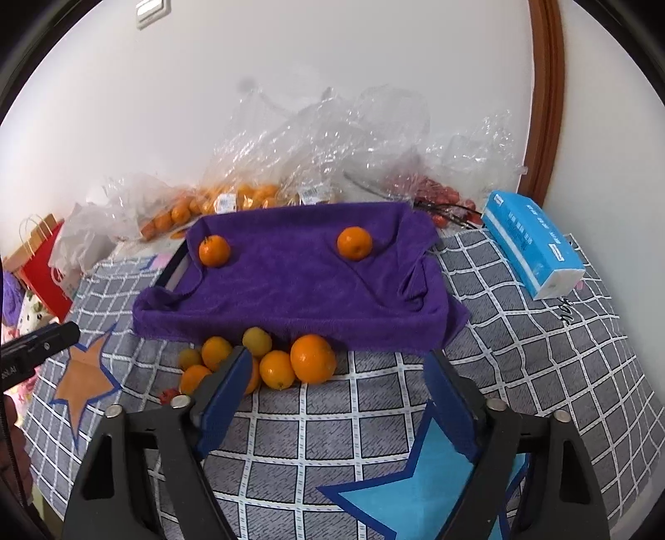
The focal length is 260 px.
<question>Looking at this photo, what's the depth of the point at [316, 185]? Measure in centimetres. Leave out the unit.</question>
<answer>36.4</answer>
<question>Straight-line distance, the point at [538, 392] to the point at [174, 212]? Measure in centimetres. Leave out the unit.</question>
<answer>61.5</answer>
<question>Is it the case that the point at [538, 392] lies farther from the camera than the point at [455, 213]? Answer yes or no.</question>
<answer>No</answer>
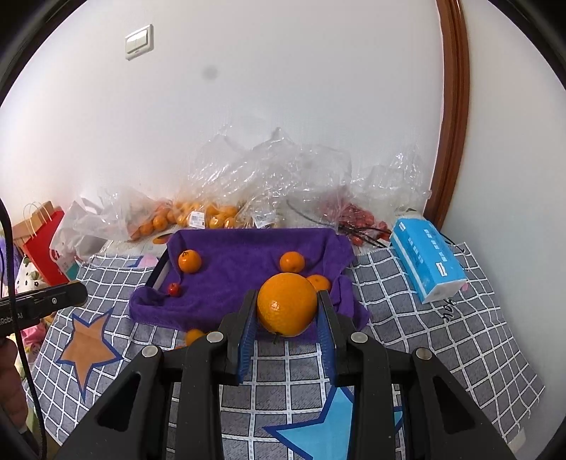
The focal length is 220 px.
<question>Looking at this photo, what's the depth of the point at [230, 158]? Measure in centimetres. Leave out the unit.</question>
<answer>43.6</answer>
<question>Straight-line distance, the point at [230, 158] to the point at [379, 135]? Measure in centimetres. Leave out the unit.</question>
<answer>35.8</answer>
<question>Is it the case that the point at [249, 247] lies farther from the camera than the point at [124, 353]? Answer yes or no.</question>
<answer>Yes</answer>
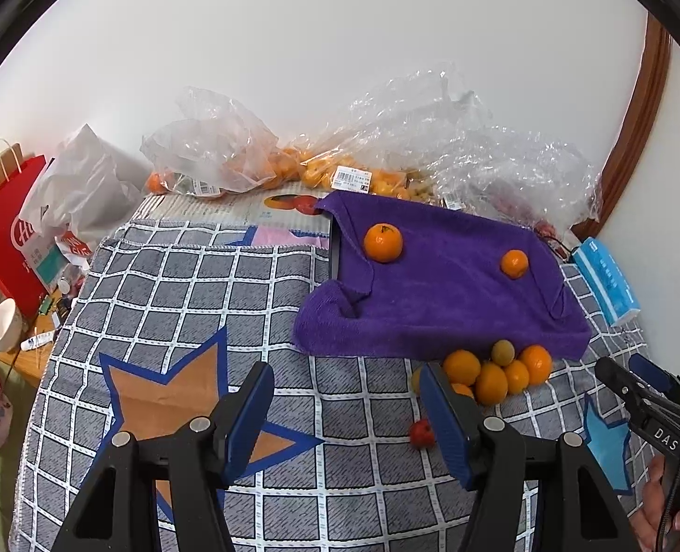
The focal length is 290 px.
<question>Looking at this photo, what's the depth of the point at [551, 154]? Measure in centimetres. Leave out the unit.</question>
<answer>27.1</answer>
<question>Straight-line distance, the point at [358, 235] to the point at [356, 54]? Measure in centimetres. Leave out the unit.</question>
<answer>30.0</answer>
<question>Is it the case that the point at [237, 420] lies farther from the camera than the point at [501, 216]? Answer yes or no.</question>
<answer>No</answer>
